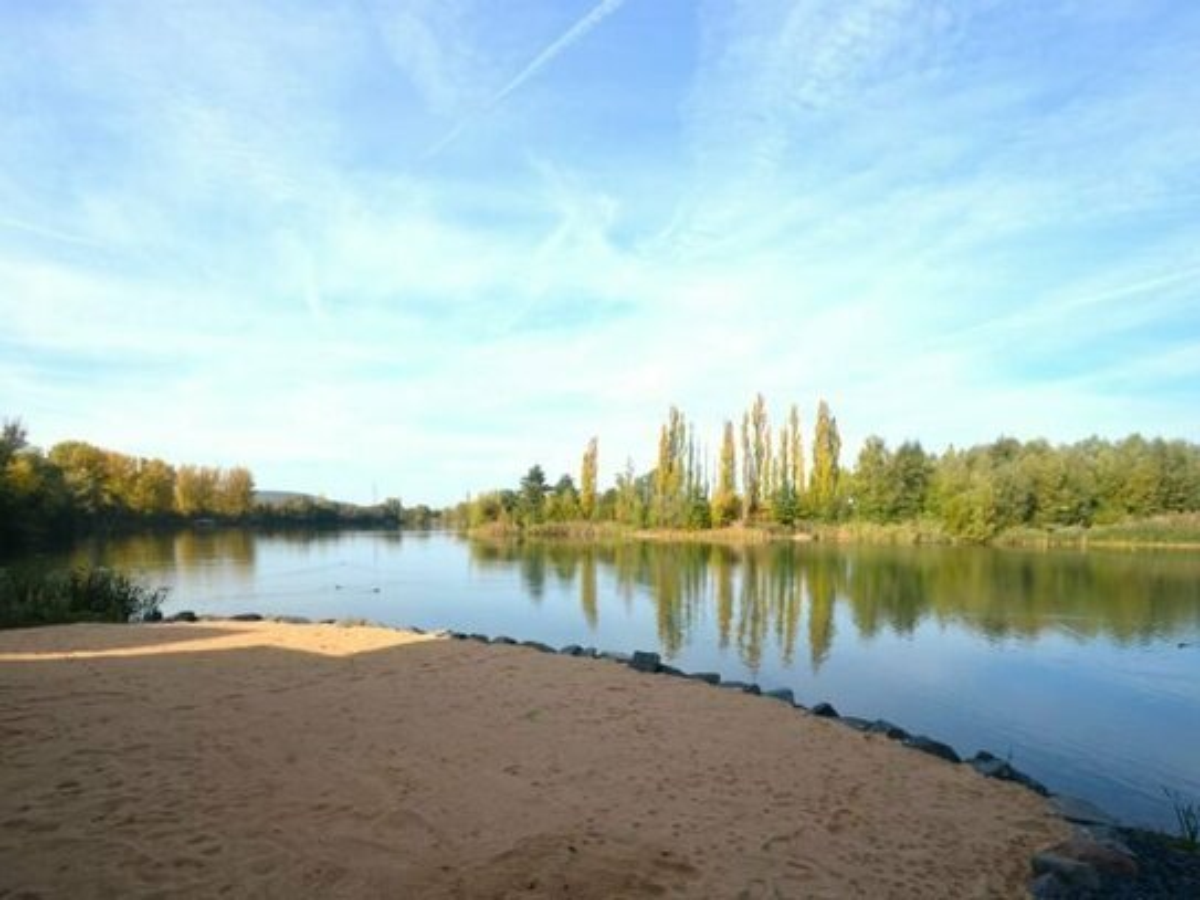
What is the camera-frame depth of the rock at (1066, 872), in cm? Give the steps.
Opposite edges: (1032, 863), (1099, 875)
Physical size parallel to the image plane ≈ 38.4 cm
Apparent size = sqrt((1099 - 1032)^2 + (875 - 863)^2) = 68 px
Focal length ≈ 780 px
Depth = focal length * physical size / apparent size = 780 * 38.4 / 68 = 440.5 cm
